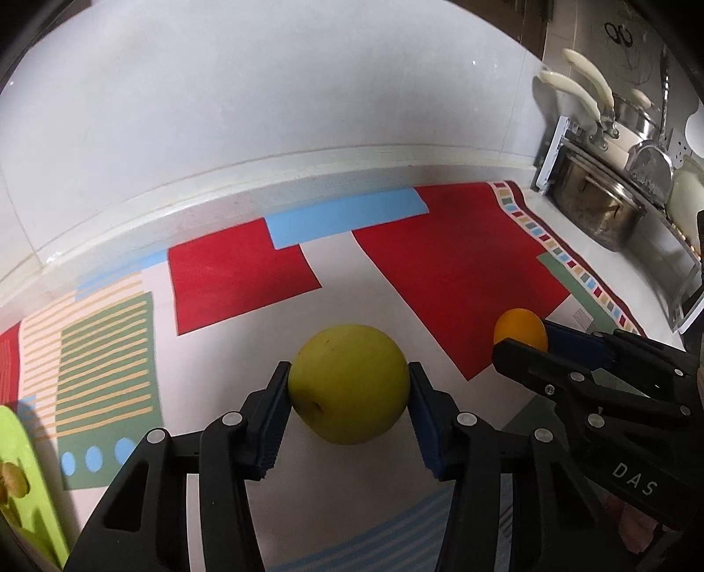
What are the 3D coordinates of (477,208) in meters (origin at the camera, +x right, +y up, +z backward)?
(0.149, 0.105, -0.276)

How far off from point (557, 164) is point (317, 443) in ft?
1.81

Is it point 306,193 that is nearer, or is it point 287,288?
point 287,288

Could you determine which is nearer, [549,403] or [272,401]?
[272,401]

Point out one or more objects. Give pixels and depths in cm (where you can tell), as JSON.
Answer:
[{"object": "yellow-green round fruit", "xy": [347, 383], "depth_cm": 8.8}, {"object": "lime-green tray", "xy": [38, 506]}]

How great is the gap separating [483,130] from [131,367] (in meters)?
0.45

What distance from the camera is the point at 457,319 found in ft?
0.59

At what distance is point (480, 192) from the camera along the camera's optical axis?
29.5 centimetres

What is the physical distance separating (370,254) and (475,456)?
176 mm

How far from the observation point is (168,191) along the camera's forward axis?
0.17 metres

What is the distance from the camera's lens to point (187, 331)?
154 mm

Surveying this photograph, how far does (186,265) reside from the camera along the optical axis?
0.18 m

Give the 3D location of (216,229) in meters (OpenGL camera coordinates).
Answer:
(-0.111, 0.059, -0.202)

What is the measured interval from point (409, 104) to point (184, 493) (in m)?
0.32

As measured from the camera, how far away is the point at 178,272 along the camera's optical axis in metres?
0.18

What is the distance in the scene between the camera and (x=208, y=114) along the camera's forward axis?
0.487ft

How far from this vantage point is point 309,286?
7.46 inches

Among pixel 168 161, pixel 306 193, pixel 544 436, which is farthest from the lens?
pixel 306 193
